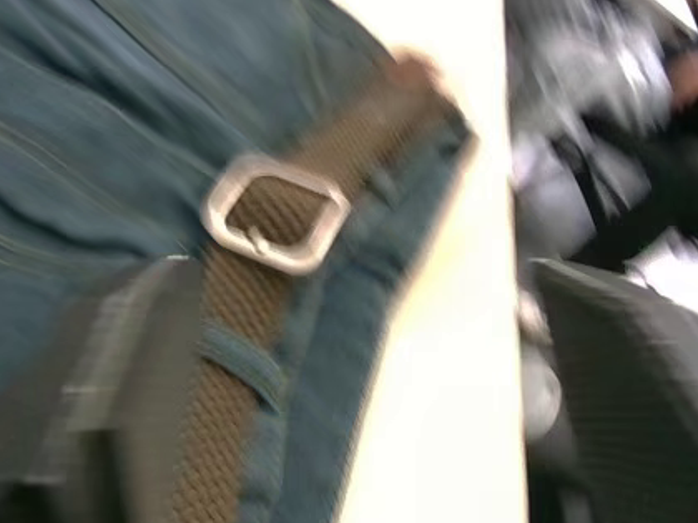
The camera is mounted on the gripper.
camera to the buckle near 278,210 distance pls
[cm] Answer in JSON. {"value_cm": 23.5}
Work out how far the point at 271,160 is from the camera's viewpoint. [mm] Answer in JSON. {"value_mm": 274}
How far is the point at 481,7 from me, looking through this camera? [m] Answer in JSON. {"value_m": 0.609}
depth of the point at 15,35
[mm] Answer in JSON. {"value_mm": 242}
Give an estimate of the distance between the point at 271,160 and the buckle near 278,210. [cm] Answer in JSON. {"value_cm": 4.7}
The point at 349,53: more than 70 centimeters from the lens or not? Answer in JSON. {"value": false}
